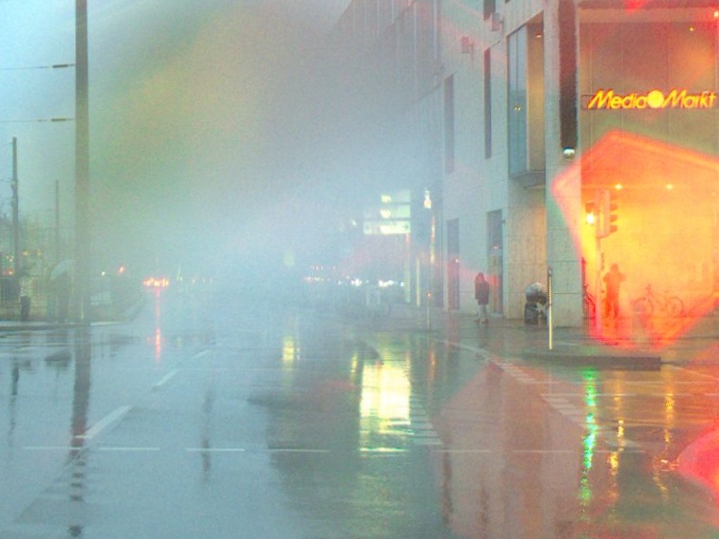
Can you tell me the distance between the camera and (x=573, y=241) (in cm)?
4572

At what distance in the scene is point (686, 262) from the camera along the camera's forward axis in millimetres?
52180

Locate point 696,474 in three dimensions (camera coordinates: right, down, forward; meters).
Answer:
(2.53, 1.47, 11.57)

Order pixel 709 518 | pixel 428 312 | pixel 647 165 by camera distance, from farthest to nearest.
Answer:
pixel 428 312, pixel 647 165, pixel 709 518

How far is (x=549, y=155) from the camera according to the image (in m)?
46.2

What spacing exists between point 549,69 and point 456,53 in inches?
560

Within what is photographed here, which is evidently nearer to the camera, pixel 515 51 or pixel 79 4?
pixel 79 4

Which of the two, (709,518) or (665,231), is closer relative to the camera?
(709,518)

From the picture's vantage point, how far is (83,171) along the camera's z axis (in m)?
45.1

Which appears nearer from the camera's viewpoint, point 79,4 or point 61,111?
point 61,111

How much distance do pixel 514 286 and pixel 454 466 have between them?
8.45 m

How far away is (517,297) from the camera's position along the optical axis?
51419 mm

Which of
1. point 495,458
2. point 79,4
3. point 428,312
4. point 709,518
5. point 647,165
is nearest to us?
point 709,518

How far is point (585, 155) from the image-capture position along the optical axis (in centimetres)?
4931

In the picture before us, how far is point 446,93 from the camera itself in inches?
2462

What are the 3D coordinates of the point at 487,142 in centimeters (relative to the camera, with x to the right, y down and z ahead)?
(459, -434, 5486)

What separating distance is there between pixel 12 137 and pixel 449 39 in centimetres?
2635

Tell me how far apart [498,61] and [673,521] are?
44.4m

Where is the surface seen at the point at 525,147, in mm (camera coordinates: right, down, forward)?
(6085, -4310, 56608)

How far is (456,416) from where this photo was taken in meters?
56.6

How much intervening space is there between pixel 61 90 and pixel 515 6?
1733 centimetres

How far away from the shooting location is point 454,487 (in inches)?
2226

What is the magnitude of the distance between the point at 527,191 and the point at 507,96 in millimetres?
3115
